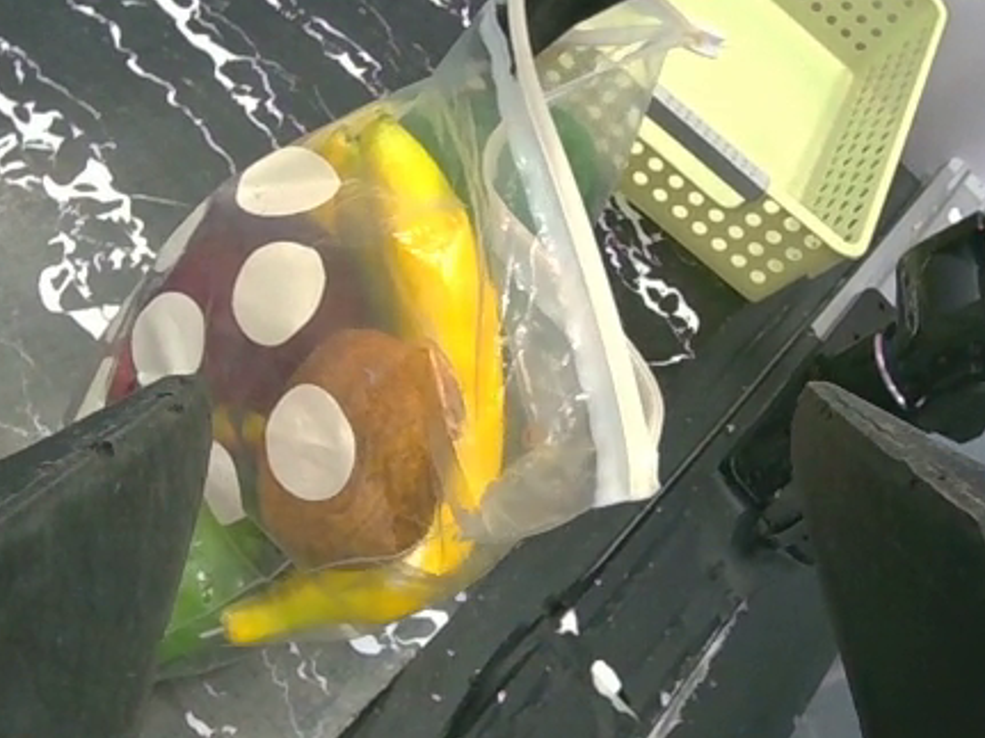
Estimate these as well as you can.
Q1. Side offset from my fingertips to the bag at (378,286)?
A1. 3.2 cm to the left

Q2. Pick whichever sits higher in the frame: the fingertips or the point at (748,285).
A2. the point at (748,285)

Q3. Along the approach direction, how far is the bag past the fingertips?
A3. around 8.0 cm

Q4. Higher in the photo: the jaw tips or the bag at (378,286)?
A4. the bag at (378,286)

